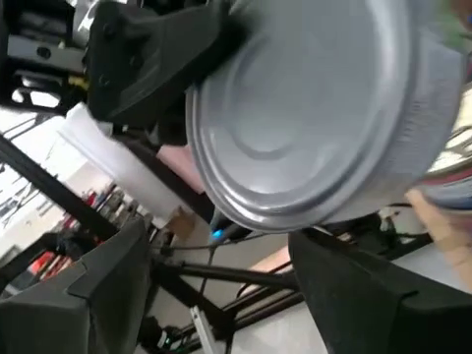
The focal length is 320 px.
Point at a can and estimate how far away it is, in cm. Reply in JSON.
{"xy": [322, 116], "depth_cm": 8.1}
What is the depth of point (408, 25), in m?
0.060
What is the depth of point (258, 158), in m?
0.101
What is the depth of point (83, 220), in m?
0.582
